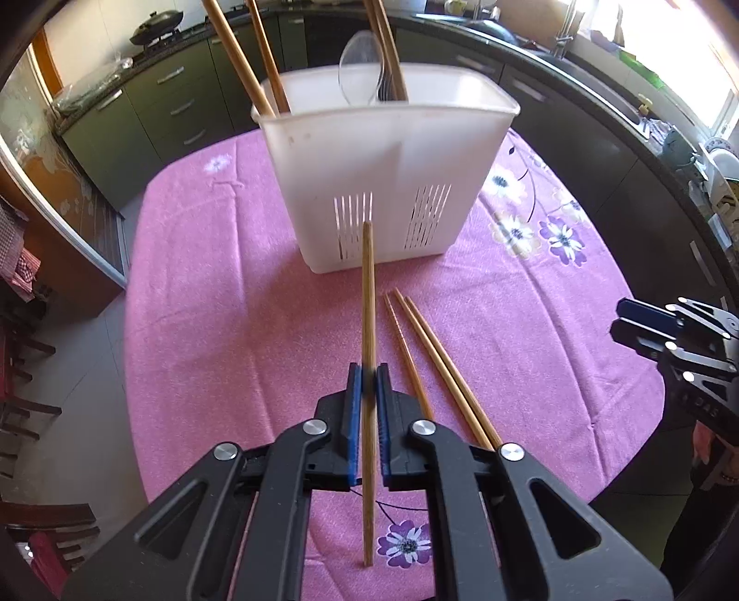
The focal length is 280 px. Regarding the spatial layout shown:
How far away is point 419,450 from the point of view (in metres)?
0.074

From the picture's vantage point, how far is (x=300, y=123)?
0.353 feet

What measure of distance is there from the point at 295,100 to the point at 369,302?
0.133m

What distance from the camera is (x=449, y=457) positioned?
66mm

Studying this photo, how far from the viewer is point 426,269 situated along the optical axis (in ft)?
0.830

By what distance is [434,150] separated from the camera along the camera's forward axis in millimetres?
138

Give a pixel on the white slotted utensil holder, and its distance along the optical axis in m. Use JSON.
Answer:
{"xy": [388, 175], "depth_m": 0.152}

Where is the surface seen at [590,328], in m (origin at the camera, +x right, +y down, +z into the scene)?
(0.236, 0.028, 0.232)

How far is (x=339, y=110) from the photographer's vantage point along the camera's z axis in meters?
0.105

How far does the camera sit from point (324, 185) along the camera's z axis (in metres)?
0.149

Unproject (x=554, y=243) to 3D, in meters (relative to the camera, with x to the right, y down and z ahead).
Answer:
(0.218, -0.069, 0.273)

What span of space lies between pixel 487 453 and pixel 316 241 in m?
0.172

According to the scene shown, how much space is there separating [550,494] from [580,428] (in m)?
0.221

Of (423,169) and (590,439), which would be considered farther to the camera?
(590,439)

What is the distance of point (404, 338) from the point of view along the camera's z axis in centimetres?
22.7

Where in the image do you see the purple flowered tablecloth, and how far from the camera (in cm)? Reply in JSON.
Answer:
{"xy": [230, 347], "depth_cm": 22.1}

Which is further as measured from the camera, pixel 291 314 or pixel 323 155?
pixel 291 314

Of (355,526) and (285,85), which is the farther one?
(355,526)

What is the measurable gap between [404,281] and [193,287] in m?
0.204
